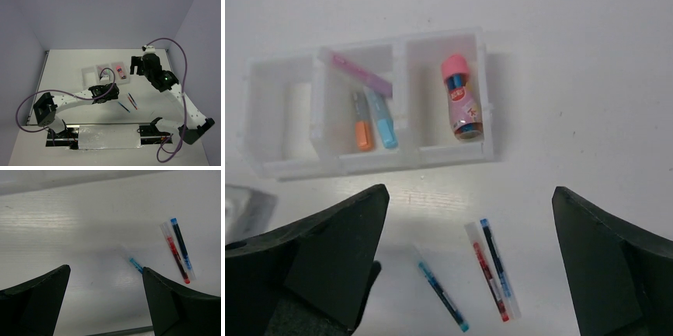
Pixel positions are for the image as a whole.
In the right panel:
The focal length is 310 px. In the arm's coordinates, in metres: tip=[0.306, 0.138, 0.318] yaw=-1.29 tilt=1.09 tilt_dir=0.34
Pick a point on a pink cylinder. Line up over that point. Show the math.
Pink cylinder: at (460, 98)
Spot straight below the gripper: (500, 212)
Error right in the image ≈ -0.054 m
Error up in the image ≈ 0.160 m
Image right, in the arm's axes = (cos(yaw), sin(yaw)) = (cos(-1.29), sin(-1.29)) = (0.277, -0.961)
Image up, in the arm's axes = (-sin(yaw), cos(yaw)) = (0.961, 0.277)
Move = error right · image right + error up · image up = -0.054 · (0.277, -0.961) + 0.160 · (0.961, 0.277) = (0.139, 0.096) m
Goal = tip + move = (0.306, 0.138) + (0.139, 0.096) = (0.445, 0.234) m
Length of the move = √(0.139² + 0.096²) = 0.169 m
Lined up before the move (within 0.02 m)? 0.169 ≥ 0.02, so no
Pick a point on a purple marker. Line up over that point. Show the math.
Purple marker: at (361, 72)
Spot straight below the gripper: (500, 212)
Error right in the image ≈ -0.204 m
Error up in the image ≈ 0.205 m
Image right, in the arm's axes = (cos(yaw), sin(yaw)) = (cos(-1.29), sin(-1.29)) = (0.277, -0.961)
Image up, in the arm's axes = (-sin(yaw), cos(yaw)) = (0.961, 0.277)
Move = error right · image right + error up · image up = -0.204 · (0.277, -0.961) + 0.205 · (0.961, 0.277) = (0.140, 0.253) m
Goal = tip + move = (0.306, 0.138) + (0.140, 0.253) = (0.446, 0.391) m
Length of the move = √(0.140² + 0.253²) = 0.289 m
Lined up before the move (within 0.02 m)? 0.289 ≥ 0.02, so no
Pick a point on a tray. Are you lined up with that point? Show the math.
Tray: at (380, 164)
Spot straight below the gripper: (500, 212)
Error right in the image ≈ -0.173 m
Error up in the image ≈ 0.068 m
Image right, in the arm's axes = (cos(yaw), sin(yaw)) = (cos(-1.29), sin(-1.29)) = (0.277, -0.961)
Image up, in the arm's axes = (-sin(yaw), cos(yaw)) = (0.961, 0.277)
Move = error right · image right + error up · image up = -0.173 · (0.277, -0.961) + 0.068 · (0.961, 0.277) = (0.017, 0.185) m
Goal = tip + move = (0.306, 0.138) + (0.017, 0.185) = (0.323, 0.323) m
Length of the move = √(0.017² + 0.185²) = 0.186 m
Lined up (within 0.02 m)? 0.186 ≥ 0.02, so no
